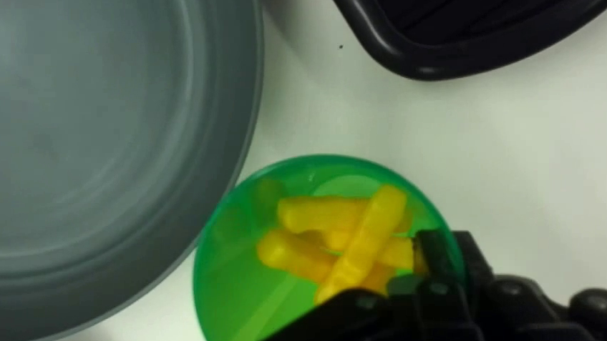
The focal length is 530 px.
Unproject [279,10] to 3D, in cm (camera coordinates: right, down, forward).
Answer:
(-1.0, -7.1, 24.0)

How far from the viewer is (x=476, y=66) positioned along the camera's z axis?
21.1 centimetres

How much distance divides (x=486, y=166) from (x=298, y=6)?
0.114 m

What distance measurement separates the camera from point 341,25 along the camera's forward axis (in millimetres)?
239

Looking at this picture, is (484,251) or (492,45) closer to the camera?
(492,45)

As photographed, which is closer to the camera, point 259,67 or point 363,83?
point 259,67

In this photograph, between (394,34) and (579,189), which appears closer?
(394,34)

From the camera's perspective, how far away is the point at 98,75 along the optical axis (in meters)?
0.241

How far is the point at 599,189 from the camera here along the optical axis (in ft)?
0.800

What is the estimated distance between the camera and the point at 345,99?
244 millimetres

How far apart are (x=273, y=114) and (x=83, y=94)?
84 mm

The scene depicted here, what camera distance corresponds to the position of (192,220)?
0.732ft

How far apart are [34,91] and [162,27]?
0.211 ft

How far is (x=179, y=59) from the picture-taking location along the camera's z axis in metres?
0.236

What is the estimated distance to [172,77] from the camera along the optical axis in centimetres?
23.8

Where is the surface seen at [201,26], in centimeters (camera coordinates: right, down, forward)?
(-4.3, -6.1, 23.0)

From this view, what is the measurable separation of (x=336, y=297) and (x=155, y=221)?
0.138 m

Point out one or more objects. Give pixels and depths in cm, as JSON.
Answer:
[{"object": "grey plate", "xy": [27, 125], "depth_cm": 24.5}, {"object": "green cup", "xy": [236, 283], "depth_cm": 18.1}]
